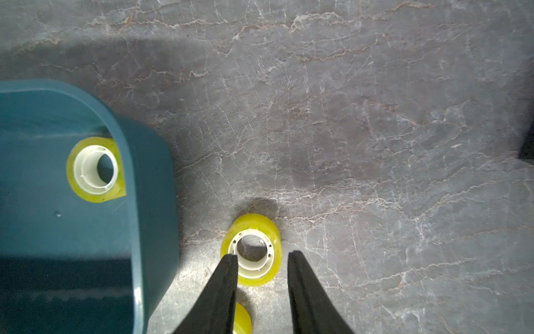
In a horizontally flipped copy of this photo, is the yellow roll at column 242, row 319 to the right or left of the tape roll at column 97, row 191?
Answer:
left
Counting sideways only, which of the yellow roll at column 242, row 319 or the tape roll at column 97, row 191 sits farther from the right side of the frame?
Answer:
the tape roll
